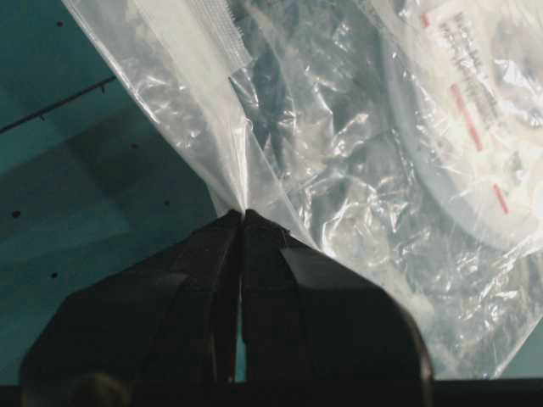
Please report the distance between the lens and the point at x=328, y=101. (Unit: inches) approx. 7.6 in
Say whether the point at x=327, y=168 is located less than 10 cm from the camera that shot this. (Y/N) N
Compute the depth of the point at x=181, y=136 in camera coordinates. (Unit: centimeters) approx. 17.3 cm
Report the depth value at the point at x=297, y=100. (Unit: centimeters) approx. 18.9 cm
